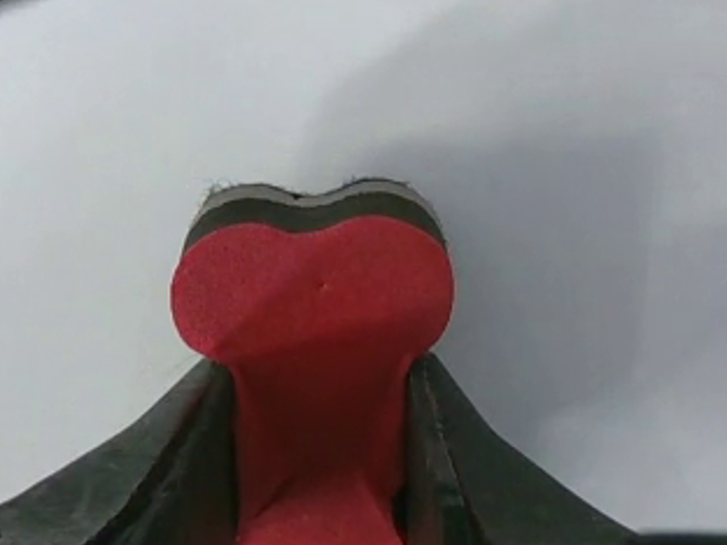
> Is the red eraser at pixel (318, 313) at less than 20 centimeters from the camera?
yes
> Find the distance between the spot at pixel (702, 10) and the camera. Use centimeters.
approx. 13.5 centimeters
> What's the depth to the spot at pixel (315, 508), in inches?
approx. 5.4 inches
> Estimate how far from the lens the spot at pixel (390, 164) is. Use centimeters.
approx. 14.8 centimeters
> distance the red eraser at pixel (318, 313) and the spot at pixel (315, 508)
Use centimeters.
approx. 3.1 centimeters
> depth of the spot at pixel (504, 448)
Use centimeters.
approx. 10.2 centimeters
